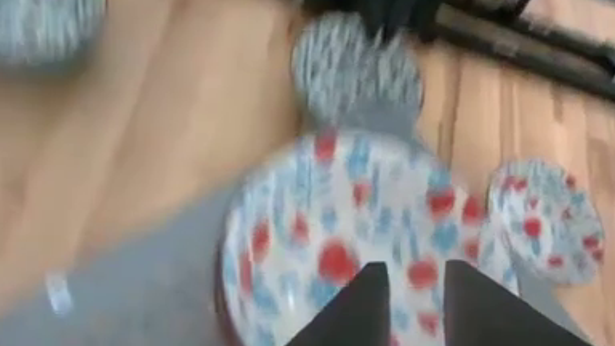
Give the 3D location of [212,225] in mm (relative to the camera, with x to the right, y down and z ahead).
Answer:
(-44, 25, 255)

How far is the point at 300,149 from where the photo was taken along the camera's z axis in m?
0.21

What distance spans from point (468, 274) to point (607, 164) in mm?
550

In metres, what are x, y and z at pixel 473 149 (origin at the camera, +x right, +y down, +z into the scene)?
(0.168, -0.024, 0.510)

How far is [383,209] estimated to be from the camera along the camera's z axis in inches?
9.09

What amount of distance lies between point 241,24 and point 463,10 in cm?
25.5

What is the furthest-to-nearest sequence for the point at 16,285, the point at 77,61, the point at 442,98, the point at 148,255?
the point at 442,98 > the point at 77,61 > the point at 16,285 > the point at 148,255

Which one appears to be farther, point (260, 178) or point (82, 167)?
point (82, 167)

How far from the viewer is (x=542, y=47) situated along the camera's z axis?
58.3 cm

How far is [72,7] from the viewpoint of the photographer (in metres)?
0.45

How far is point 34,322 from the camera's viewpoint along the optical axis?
8.69 inches

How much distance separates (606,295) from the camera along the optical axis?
470 mm

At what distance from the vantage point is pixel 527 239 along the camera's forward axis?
46.2 cm

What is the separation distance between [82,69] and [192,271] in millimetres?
275

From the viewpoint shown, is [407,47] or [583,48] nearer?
[407,47]

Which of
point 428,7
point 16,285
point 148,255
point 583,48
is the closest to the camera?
point 148,255

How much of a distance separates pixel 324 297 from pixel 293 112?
0.28 m

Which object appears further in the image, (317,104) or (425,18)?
(317,104)

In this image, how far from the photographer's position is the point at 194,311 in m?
0.23

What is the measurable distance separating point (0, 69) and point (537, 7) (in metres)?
0.57

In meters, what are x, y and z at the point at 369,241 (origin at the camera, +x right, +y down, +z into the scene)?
(0.029, 0.031, 0.235)

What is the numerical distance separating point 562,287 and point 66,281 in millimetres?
418

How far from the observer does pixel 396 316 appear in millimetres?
218
